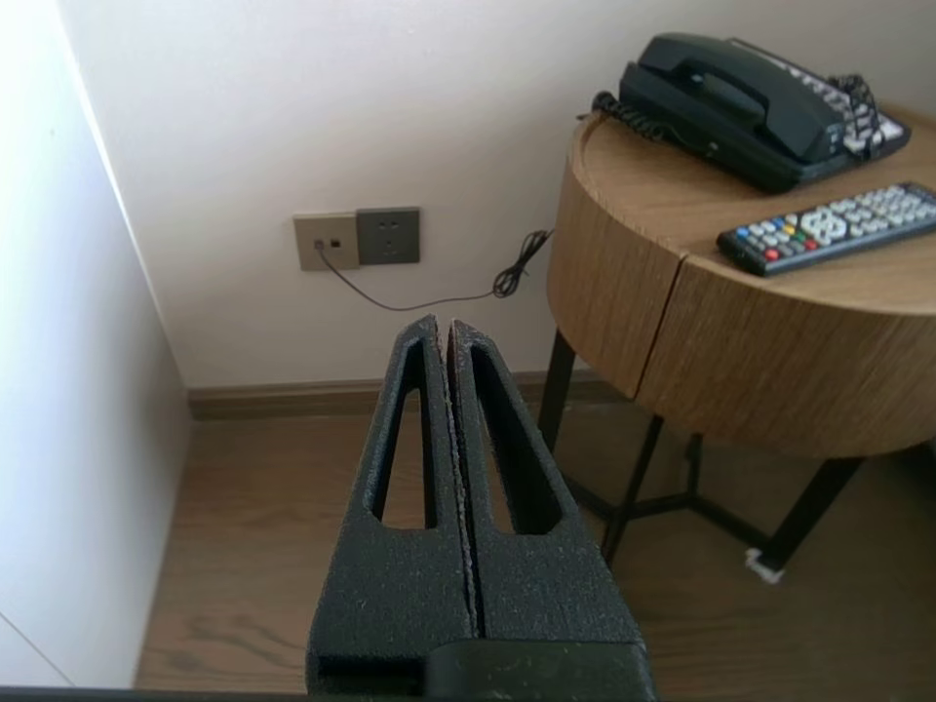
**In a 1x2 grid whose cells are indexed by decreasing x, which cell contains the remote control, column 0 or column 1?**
Column 0.

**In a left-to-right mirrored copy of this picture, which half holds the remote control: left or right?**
Left.

